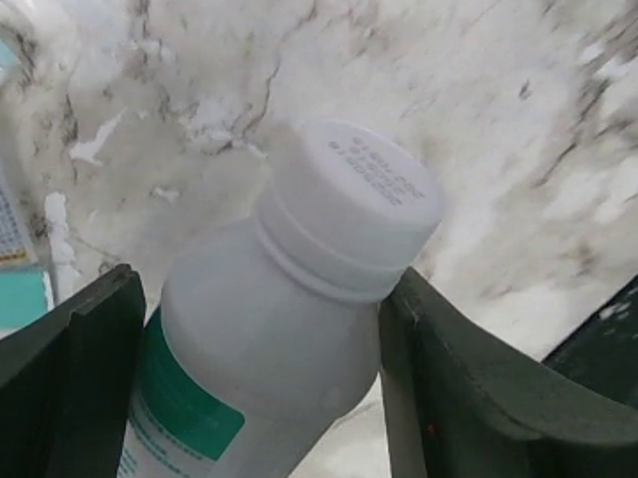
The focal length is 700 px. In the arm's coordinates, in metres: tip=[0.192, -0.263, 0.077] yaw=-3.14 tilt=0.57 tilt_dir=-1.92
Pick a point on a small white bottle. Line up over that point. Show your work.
Small white bottle: at (259, 353)
Going straight down, the gripper lands at: (258, 279)
Offset right in the picture ≈ -0.005 m
Offset up in the picture ≈ 0.002 m
Picture right, in the arm's axes = (cos(yaw), sin(yaw)) = (cos(-3.14), sin(-3.14)) = (-1.000, -0.002)
Picture up, in the arm's axes = (-sin(yaw), cos(yaw)) = (0.002, -1.000)
Move = offset right · picture right + offset up · picture up = -0.005 · (-1.000, -0.002) + 0.002 · (0.002, -1.000) = (0.005, -0.002) m
Goal = tip + move = (0.192, -0.263) + (0.005, -0.002) = (0.197, -0.265) m
Length of the move = √(0.005² + (-0.002)²) = 0.005 m
Already lined up (within 0.02 m)? 0.005 < 0.02, so yes
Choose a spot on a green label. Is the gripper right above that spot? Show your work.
Green label: at (204, 424)
Going straight down, the gripper lands at: (258, 279)
Offset right in the picture ≈ -0.015 m
Offset up in the picture ≈ -0.013 m
Picture right, in the arm's axes = (cos(yaw), sin(yaw)) = (cos(-3.14), sin(-3.14)) = (-1.000, -0.002)
Picture up, in the arm's axes = (-sin(yaw), cos(yaw)) = (0.002, -1.000)
Move = offset right · picture right + offset up · picture up = -0.015 · (-1.000, -0.002) + (-0.013) · (0.002, -1.000) = (0.015, 0.013) m
Goal = tip + move = (0.192, -0.263) + (0.015, 0.013) = (0.207, -0.250) m
Length of the move = √(0.015² + 0.013²) = 0.01985 m
Lined up (within 0.02 m)? 0.01985 < 0.02, so yes
